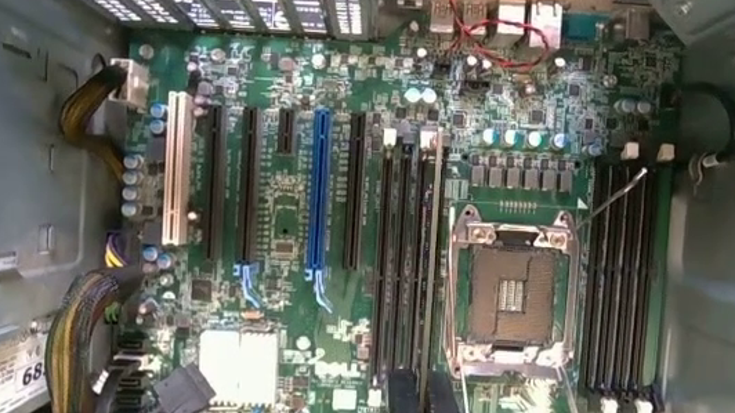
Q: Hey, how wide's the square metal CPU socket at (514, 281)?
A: 4.8 centimetres
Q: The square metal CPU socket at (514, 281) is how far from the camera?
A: 31.8 centimetres
